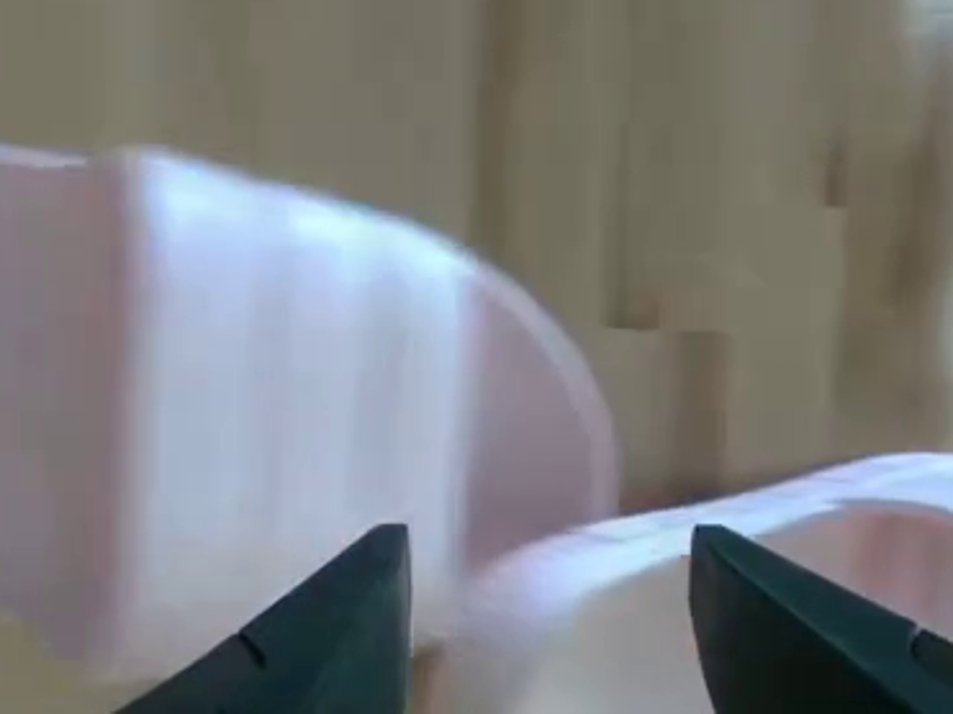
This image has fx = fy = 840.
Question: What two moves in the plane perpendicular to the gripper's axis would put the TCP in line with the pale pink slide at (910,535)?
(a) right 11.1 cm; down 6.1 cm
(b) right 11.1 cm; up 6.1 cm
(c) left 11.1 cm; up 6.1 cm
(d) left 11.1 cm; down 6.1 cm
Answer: (a) right 11.1 cm; down 6.1 cm

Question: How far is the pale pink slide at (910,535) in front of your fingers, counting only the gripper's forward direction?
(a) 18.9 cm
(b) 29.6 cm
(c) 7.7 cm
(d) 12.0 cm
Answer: (d) 12.0 cm

